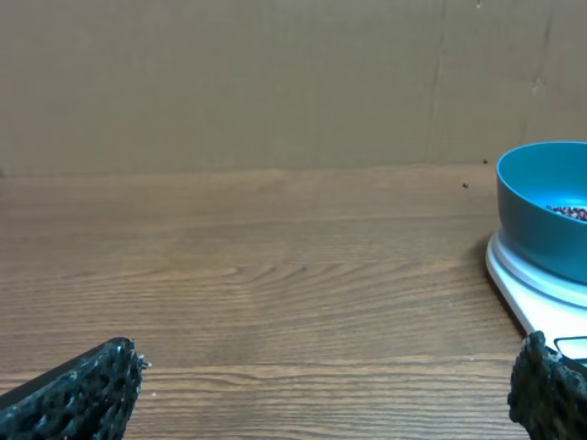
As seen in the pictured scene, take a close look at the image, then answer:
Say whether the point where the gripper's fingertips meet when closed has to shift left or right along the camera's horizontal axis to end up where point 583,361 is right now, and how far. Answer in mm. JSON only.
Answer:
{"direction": "right", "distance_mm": 190}

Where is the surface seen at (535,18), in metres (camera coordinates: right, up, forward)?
(0.318, 0.266, 0.490)

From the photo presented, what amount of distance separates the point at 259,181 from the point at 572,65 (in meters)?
0.471

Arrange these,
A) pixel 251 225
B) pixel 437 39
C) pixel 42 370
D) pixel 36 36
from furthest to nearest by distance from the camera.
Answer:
pixel 36 36, pixel 437 39, pixel 251 225, pixel 42 370

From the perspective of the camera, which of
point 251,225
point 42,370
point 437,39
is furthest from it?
point 437,39

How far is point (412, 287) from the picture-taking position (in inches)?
14.15

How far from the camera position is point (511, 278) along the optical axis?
32.0cm

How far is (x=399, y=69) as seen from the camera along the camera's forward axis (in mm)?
536

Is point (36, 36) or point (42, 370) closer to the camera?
point (42, 370)

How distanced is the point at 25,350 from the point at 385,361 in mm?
286

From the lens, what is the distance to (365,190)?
53.7 centimetres

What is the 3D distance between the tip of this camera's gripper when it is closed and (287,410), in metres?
0.196

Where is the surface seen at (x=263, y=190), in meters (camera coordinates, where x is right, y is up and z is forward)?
(-0.040, 0.041, 0.559)

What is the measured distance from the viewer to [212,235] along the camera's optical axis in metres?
0.468

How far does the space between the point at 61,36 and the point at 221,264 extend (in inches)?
15.37

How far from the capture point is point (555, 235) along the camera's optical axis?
0.879 feet

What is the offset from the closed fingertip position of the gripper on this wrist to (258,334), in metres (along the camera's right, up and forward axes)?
(-0.036, -0.059, 0.234)

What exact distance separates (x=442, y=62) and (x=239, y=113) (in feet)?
0.963

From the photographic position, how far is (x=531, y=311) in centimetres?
29.0

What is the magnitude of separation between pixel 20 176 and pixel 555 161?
0.745m

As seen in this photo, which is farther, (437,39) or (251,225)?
(437,39)

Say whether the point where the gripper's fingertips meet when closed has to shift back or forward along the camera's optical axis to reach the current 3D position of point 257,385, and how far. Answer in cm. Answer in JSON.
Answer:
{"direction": "forward", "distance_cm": 19.1}

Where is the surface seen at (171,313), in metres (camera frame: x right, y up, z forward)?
(-0.105, -0.082, 0.359)

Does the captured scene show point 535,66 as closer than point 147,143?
Yes

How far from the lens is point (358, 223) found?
46.5 centimetres

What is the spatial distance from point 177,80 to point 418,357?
0.478 metres

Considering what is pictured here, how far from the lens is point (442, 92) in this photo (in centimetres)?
54.7
